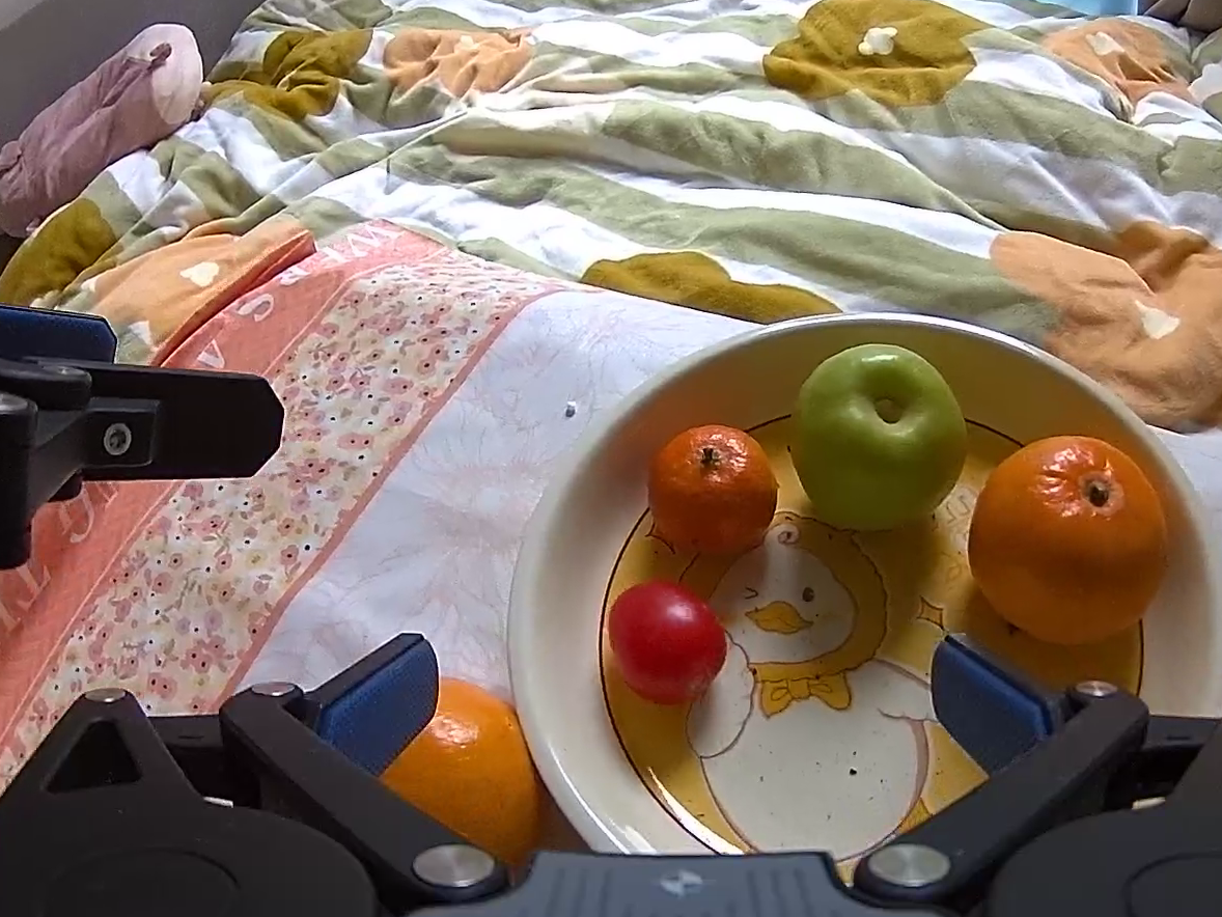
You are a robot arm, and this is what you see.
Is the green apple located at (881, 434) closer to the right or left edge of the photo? Right
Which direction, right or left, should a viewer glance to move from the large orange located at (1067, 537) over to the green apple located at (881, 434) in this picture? Left
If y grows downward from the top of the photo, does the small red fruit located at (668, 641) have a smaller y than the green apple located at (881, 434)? No
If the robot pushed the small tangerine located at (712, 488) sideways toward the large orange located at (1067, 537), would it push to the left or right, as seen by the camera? Right
